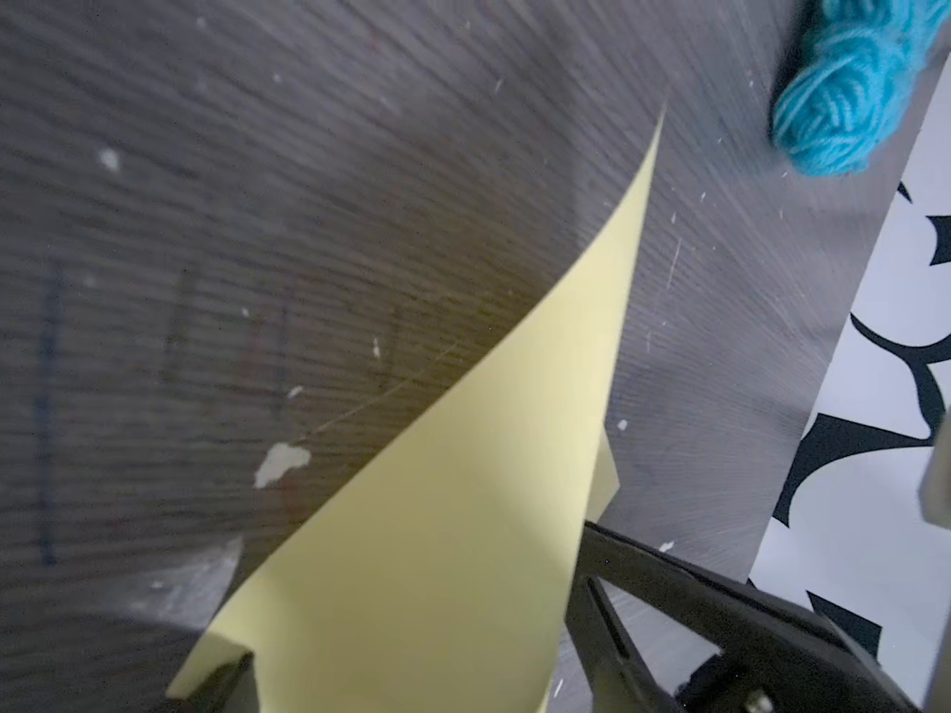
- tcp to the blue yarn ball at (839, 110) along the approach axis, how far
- 0.141 m or so.
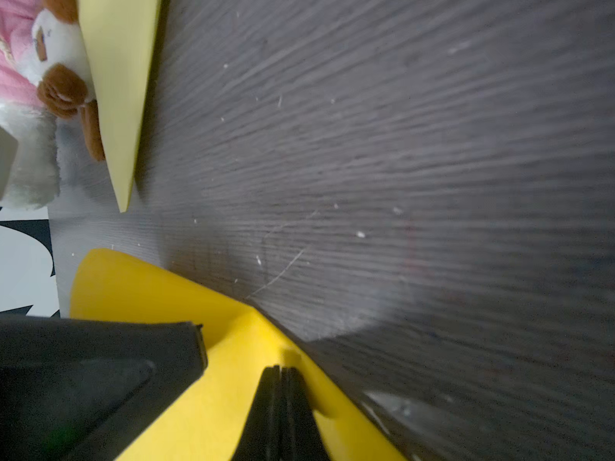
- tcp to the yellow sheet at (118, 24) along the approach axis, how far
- 0.119 m or so.
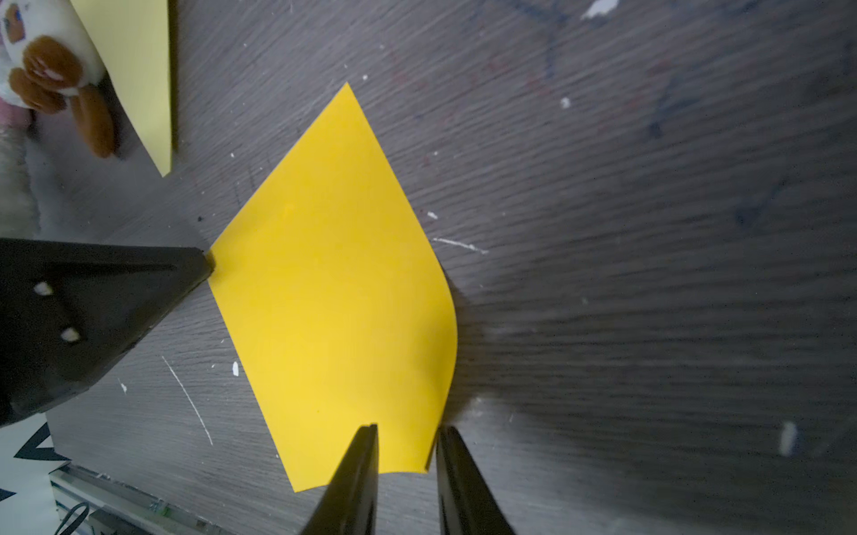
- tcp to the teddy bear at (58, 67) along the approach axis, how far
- 0.155 m or so.
